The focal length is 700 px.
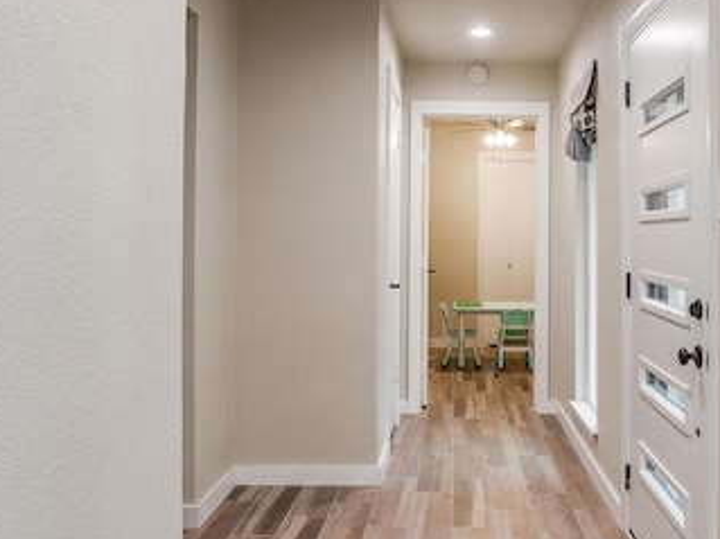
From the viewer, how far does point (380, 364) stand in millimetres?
3701

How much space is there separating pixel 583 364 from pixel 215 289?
2.25 meters

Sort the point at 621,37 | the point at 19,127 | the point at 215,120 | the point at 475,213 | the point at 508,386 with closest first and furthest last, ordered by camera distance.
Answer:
the point at 19,127 → the point at 621,37 → the point at 215,120 → the point at 508,386 → the point at 475,213

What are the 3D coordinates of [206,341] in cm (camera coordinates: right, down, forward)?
(-67, 33, 336)

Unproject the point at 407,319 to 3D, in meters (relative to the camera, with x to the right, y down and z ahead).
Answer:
(0.36, 0.35, 4.95)

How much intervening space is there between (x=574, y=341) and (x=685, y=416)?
2.25m

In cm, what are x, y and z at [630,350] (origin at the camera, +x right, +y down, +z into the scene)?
(111, 34, 271)

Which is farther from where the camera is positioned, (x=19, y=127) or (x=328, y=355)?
(x=328, y=355)

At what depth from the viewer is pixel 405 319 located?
16.2 feet

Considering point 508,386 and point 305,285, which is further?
point 508,386

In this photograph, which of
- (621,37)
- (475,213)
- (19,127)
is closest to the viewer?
(19,127)

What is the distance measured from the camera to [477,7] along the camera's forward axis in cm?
373

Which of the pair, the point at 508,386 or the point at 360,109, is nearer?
the point at 360,109

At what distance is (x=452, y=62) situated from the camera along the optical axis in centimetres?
487

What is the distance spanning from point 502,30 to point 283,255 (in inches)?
75.0

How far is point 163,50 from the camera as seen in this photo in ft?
5.30

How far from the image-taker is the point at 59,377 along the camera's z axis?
1213mm

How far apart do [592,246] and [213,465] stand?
8.13 feet

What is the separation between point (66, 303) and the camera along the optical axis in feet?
4.05

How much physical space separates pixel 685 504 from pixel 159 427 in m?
1.57

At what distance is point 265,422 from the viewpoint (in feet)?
12.3

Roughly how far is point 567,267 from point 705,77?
2636mm

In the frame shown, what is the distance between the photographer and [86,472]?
131cm
